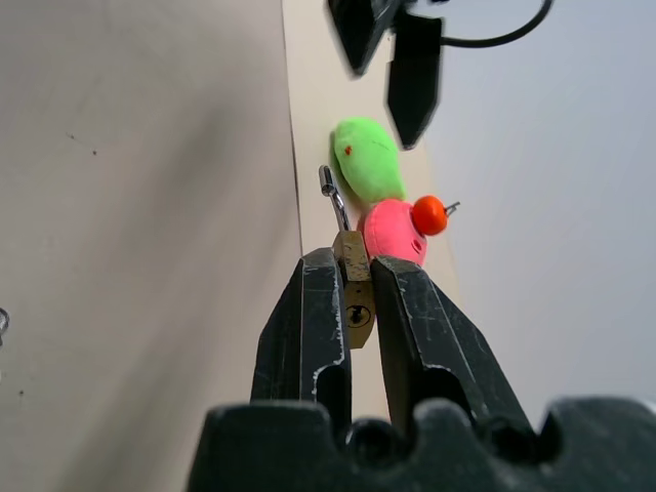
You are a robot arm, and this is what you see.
3D distance between the padlock seen at 355,282 and pixel 52,460 - 5.4in
depth reading for the padlock seen at 355,282 - 3.6in
closest between pixel 158,24 and pixel 52,460 - Pixel 52,460
closer to camera (pixel 316,466 vs pixel 280,21) - Pixel 316,466
larger camera distance pixel 84,29 or pixel 373,41 - Pixel 84,29
pixel 49,377 depth from viewpoint - 6.0in
3D dist pixel 49,377 to pixel 158,24 - 8.7in
est. distance pixel 373,41 to pixel 84,29 - 6.1in
